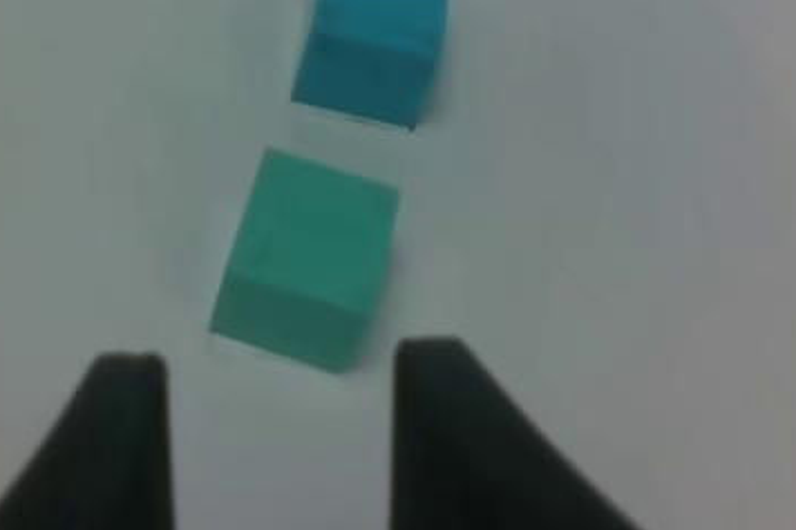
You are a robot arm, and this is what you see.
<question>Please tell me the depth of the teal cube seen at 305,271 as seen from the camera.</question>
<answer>35.5 cm.</answer>
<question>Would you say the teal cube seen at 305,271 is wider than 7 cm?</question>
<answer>No.</answer>
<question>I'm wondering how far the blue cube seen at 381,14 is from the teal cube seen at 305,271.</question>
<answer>9.2 cm.</answer>
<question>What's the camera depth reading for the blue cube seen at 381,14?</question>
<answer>40.9 cm.</answer>
